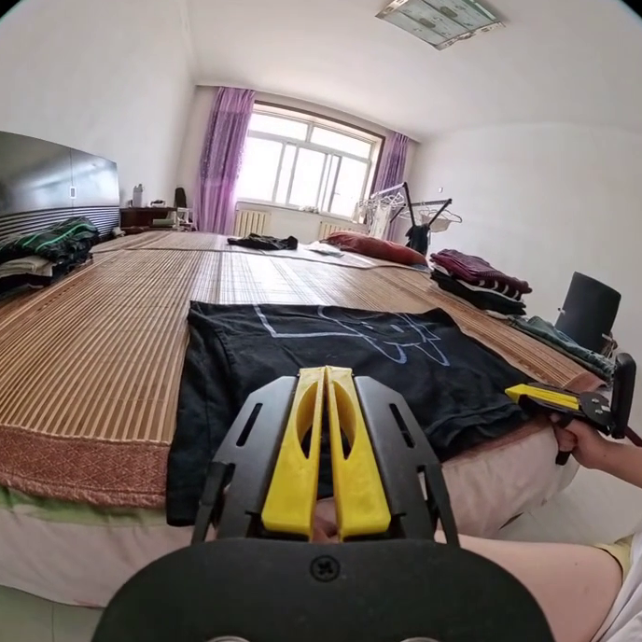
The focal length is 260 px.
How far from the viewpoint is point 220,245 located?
163.9cm

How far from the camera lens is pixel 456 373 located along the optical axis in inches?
21.52

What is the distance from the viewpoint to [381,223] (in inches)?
178.36

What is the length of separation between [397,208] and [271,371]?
459.8 centimetres

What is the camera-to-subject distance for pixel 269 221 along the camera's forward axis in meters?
5.18

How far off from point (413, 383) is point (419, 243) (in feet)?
12.48

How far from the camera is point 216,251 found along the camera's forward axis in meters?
1.40

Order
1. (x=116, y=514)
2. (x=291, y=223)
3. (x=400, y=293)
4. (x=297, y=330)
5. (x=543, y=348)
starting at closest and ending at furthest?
(x=116, y=514), (x=297, y=330), (x=543, y=348), (x=400, y=293), (x=291, y=223)

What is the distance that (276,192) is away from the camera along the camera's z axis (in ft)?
16.75

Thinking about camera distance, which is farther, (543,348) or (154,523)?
(543,348)

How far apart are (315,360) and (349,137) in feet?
20.75

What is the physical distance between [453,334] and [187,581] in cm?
88.2

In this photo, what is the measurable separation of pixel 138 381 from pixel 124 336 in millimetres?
167

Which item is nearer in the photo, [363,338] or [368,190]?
[363,338]

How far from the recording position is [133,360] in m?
0.38

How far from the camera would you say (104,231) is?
1.94 m

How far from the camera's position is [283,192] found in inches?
203.07

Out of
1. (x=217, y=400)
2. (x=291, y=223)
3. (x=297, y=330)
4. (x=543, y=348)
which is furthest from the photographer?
(x=291, y=223)

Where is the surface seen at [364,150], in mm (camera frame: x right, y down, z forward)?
(944, -3892, 5391)

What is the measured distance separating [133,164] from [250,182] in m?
2.64

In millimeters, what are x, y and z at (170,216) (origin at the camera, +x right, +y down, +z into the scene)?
(-1643, -1216, 2589)

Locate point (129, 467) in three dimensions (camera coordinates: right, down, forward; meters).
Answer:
(-0.202, 0.142, 0.202)
